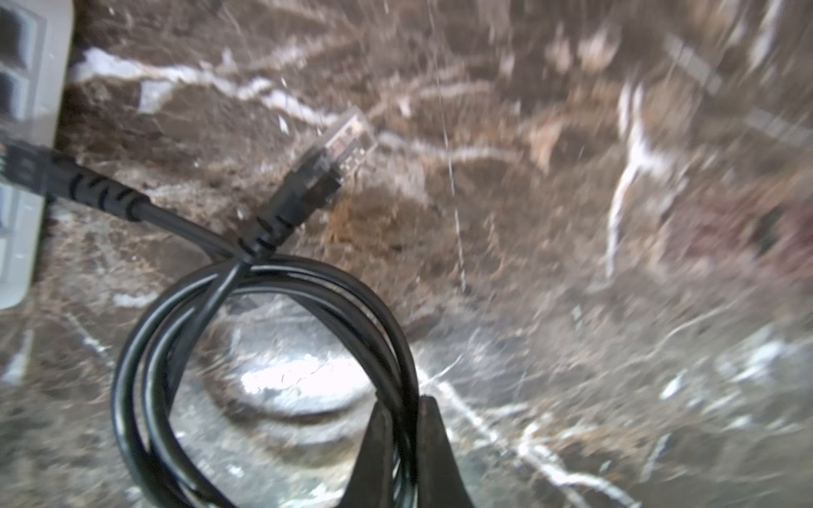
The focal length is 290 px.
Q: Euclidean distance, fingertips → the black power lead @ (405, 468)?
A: 0.6 inches
